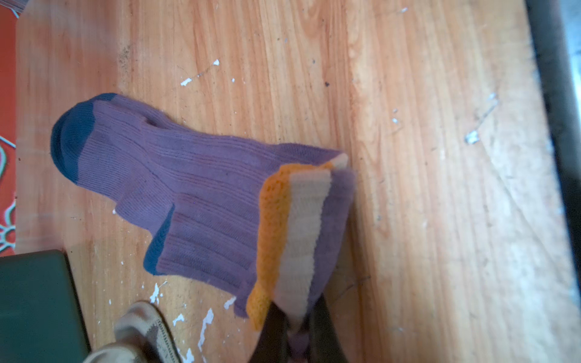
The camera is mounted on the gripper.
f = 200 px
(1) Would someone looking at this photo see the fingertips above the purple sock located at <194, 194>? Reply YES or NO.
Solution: NO
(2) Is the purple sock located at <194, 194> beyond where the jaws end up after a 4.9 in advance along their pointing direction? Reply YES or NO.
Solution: NO
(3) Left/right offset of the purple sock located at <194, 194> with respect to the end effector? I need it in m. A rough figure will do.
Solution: left: 0.06
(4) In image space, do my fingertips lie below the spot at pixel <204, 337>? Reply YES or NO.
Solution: NO
